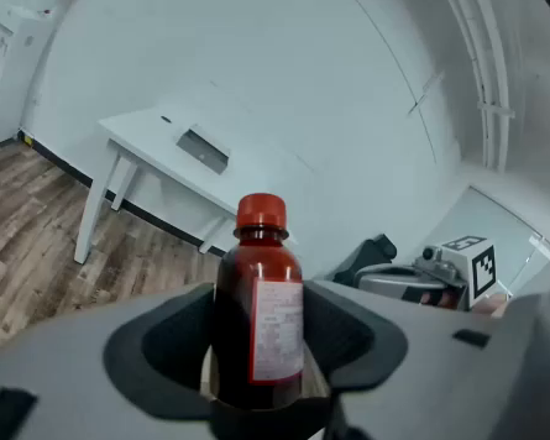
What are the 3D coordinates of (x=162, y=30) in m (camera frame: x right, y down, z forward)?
(-0.541, -0.925, 0.533)

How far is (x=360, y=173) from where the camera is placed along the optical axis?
1.44m

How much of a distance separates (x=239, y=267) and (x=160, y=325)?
2.04 inches

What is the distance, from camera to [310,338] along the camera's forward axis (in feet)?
0.34

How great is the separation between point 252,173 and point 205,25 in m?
0.91

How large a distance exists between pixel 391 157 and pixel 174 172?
5.451 ft

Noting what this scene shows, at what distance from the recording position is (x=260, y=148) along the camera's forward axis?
109.7 cm

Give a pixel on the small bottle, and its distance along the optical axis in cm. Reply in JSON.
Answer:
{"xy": [260, 305], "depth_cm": 9.7}

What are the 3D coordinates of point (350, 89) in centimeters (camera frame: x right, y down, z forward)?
(51.1, -82.5, 99.7)

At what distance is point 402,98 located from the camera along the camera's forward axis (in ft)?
3.68

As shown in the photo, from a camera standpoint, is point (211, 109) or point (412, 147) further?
point (412, 147)

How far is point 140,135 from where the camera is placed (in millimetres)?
472

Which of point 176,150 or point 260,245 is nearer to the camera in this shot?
point 260,245

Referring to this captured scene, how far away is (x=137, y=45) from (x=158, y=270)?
1.28 meters

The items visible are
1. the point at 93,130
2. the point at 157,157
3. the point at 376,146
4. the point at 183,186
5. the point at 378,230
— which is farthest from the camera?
the point at 378,230

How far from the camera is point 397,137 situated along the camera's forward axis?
1.33 meters

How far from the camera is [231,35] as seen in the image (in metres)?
0.66

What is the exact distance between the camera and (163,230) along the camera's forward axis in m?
1.22
